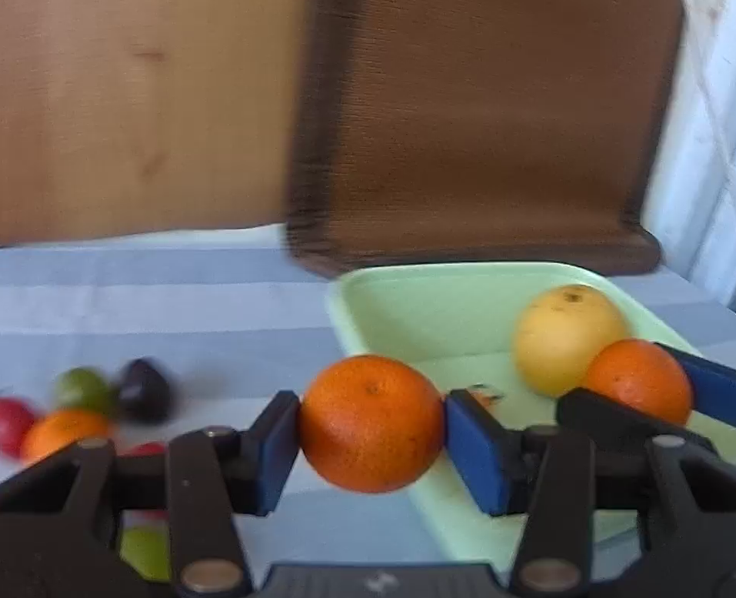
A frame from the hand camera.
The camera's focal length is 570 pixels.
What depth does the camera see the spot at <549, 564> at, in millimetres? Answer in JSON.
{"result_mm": 63}
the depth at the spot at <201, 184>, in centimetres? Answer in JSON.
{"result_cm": 40.2}
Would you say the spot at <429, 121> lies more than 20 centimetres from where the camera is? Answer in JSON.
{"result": true}
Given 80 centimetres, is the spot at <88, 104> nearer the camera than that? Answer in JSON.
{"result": true}
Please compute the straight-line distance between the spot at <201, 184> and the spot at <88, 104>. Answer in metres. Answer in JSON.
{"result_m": 0.103}
